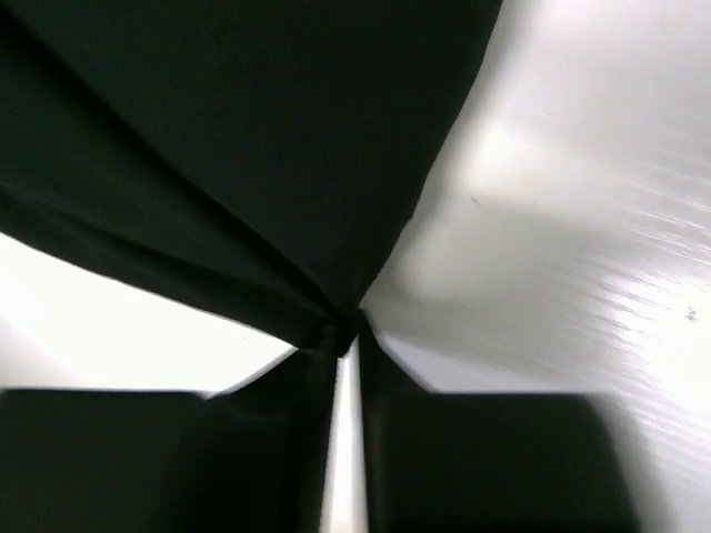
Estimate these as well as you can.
From where the picture was taken, the spot at pixel (599, 86) is about 101 mm away.
Comparing the spot at pixel (451, 146) with the spot at pixel (170, 184), the object at greater depth is the spot at pixel (170, 184).
The range from the camera to the spot at pixel (8, 210) is 171 mm.
The spot at pixel (20, 130) sits 152 mm from the camera.
The spot at pixel (79, 60) and the spot at pixel (449, 426) differ in depth, and the closer of them is the spot at pixel (449, 426).
Taking depth into account, the spot at pixel (170, 184) and the spot at pixel (599, 86) are 128 mm apart.
